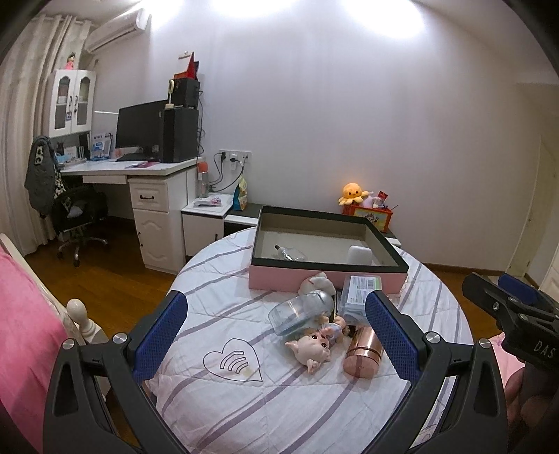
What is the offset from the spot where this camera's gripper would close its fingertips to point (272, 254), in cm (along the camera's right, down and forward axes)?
(-0.3, 1.5, 30.4)

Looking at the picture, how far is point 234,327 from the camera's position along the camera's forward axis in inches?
10.29

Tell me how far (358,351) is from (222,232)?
1.245 metres

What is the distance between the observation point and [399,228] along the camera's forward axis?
1616 mm

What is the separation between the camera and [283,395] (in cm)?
17.9

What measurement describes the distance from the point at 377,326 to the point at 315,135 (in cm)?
152.6

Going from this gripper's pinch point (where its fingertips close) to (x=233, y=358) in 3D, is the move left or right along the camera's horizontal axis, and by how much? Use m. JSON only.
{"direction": "left", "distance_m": 0.047}

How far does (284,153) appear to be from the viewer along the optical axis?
58.72 inches

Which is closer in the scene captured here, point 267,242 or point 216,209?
point 267,242

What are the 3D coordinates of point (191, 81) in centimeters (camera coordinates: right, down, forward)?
(-55.5, -100.0, 112.4)

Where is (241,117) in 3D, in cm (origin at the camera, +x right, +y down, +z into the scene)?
(-23.4, -81.8, 140.6)

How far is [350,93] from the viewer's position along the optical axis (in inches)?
49.22

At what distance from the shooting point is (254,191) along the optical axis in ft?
5.345

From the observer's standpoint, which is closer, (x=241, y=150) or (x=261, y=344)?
(x=261, y=344)

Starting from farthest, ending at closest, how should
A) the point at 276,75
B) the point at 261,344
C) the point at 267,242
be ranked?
the point at 276,75 → the point at 267,242 → the point at 261,344

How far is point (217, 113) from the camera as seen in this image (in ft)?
4.609

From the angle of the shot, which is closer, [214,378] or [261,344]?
[214,378]

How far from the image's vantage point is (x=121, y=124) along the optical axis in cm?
130.7

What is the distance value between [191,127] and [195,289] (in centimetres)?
135.6

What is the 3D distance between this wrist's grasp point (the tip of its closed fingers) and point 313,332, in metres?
0.151

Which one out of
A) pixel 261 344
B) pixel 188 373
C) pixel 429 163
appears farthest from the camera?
pixel 429 163

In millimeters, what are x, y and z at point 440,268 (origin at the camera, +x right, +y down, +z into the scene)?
(1726, 402, 1715)

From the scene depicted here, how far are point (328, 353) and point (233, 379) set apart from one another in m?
0.115

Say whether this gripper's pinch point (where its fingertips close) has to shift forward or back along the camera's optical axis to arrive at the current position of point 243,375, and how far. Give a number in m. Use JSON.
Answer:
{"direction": "forward", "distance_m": 0.068}

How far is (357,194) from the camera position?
4.499 feet

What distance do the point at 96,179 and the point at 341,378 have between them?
1704 millimetres

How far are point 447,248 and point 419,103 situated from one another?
1394 mm
